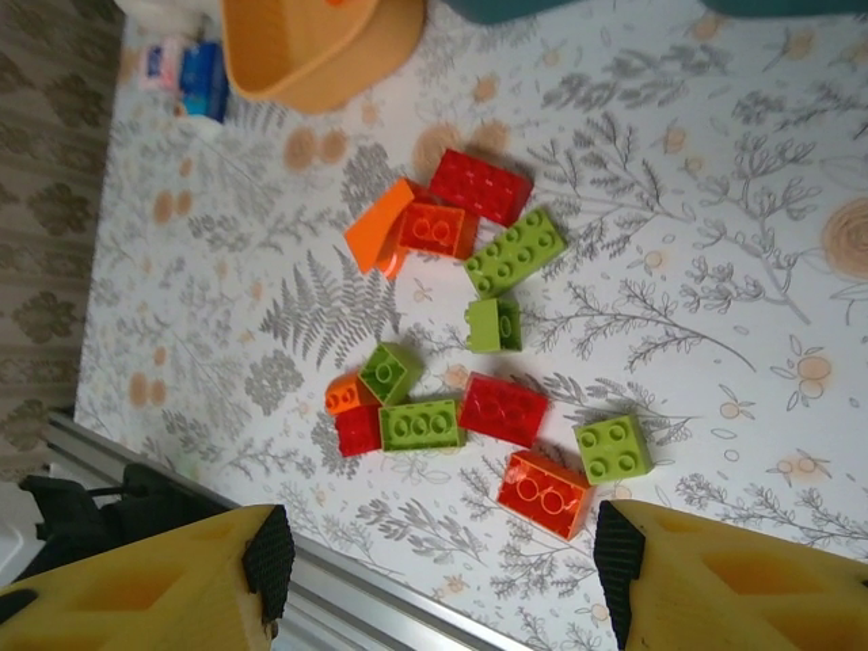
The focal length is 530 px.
(1) Is the small blue-and-white box at (205, 75) found to the left or right of the orange brick at (545, 495) in this wrist-cam image? Format: JSON
Solution: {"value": "left"}
(2) To get to the small blue-and-white box at (205, 75), which way along the depth axis does the orange brick at (545, 495) move, closer to the camera or farther from it? Format: JSON
Solution: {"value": "farther"}
(3) To reach the orange brick at (545, 495), which vertical direction in the picture must the small blue-and-white box at (205, 75) travel? Format: JSON
Solution: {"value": "down"}
(4) Is the orange brick at (545, 495) thinner than 2cm in width? Format: JSON
Solution: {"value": false}
